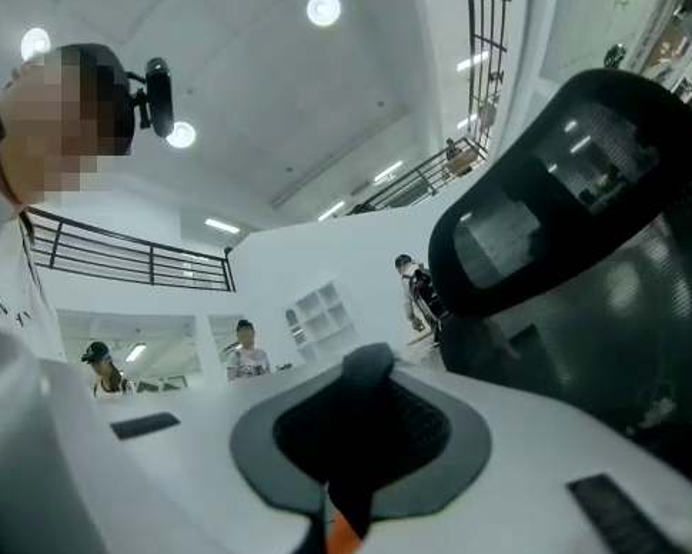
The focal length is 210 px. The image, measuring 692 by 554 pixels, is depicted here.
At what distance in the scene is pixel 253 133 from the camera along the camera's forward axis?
431.6 cm

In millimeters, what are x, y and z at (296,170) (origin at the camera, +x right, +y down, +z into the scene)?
(-1543, -3126, 5910)

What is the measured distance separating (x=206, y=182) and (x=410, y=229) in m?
5.323

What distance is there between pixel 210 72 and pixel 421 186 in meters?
5.190

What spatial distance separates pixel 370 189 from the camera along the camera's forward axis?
7756mm

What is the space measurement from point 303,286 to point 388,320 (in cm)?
139.9

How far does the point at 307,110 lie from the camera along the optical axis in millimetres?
4275

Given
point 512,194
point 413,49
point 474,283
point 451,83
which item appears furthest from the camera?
point 451,83

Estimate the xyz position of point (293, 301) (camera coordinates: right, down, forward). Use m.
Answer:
(-0.821, 0.395, 3.368)

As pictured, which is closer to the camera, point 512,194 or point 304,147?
point 512,194

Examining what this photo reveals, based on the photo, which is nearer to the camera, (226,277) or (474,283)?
(474,283)

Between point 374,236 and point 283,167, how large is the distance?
432.0 cm

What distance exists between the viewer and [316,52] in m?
3.020

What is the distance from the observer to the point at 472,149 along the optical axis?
12.416 ft

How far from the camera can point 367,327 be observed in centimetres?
279.9

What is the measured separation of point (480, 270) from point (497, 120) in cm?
389.4

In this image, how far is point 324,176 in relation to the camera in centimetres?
646.7

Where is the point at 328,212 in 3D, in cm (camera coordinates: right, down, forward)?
(-69.7, -252.9, 820.3)

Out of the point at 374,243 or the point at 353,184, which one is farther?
the point at 353,184

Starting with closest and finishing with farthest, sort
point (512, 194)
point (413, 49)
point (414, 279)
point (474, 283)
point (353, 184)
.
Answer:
point (512, 194)
point (474, 283)
point (414, 279)
point (413, 49)
point (353, 184)

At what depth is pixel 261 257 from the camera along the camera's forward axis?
12.617ft

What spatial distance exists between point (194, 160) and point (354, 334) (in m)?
5.355

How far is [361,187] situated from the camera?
7.642 metres
